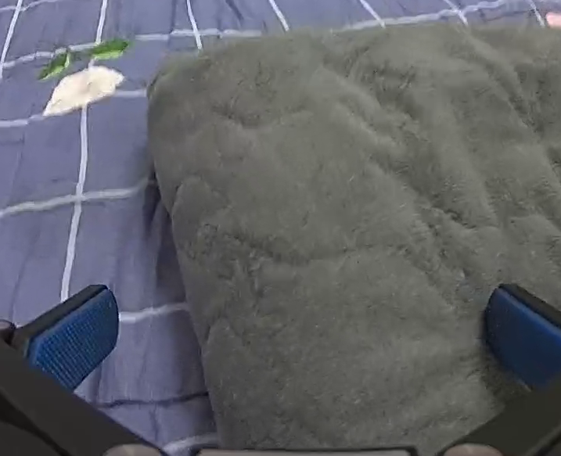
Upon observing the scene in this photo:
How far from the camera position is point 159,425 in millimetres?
197

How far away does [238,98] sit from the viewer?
18.4 centimetres

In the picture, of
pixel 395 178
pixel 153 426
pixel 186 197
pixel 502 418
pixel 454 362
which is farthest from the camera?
pixel 153 426

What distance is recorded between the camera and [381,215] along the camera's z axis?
147mm

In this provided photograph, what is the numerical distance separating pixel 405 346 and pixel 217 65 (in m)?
0.116

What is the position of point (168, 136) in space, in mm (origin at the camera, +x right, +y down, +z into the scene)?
(-38, -30, 193)

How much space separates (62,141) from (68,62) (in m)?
0.073

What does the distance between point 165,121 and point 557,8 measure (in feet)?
1.202

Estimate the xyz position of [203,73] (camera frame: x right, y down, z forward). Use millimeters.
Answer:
(-27, -53, 195)

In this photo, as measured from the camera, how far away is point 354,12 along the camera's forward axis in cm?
39.3

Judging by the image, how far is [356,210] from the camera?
149mm

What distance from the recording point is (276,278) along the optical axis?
14.8 centimetres

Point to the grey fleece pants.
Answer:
(453, 188)

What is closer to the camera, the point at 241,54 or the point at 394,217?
the point at 394,217

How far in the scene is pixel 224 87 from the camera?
0.188m

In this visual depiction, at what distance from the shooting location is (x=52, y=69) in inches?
12.72

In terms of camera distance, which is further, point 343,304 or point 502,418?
point 343,304

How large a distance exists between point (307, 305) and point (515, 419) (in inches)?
2.98
